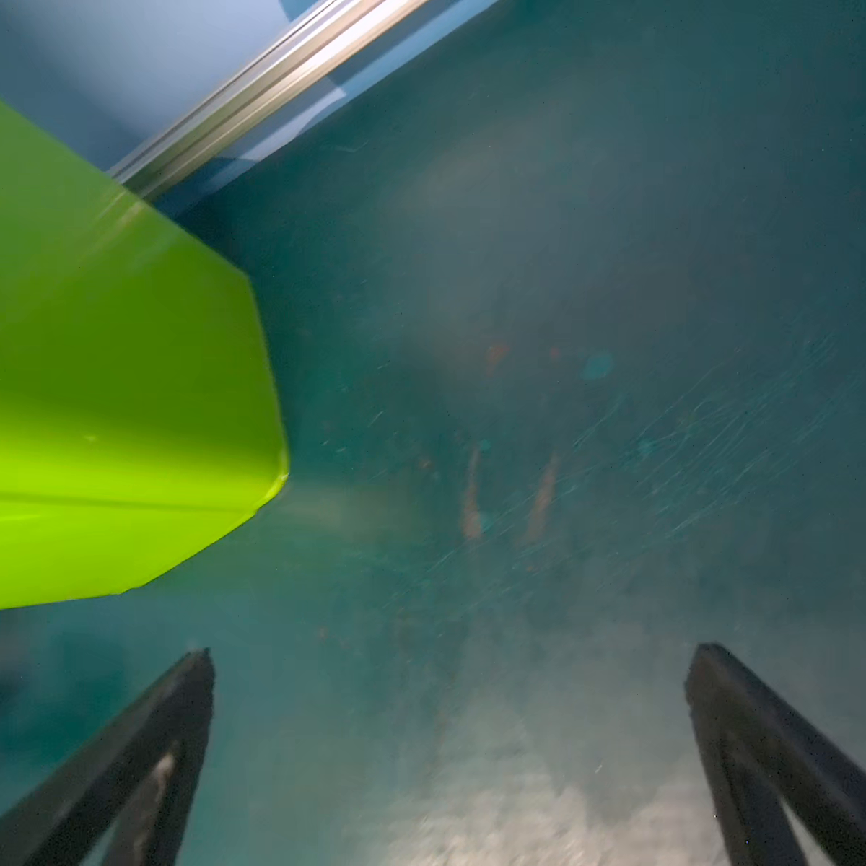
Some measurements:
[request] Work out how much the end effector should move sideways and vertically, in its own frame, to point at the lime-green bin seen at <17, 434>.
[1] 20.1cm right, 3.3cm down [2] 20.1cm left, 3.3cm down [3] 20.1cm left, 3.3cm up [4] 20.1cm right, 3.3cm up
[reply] 2
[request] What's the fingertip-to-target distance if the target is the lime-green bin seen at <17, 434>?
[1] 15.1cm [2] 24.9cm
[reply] 2
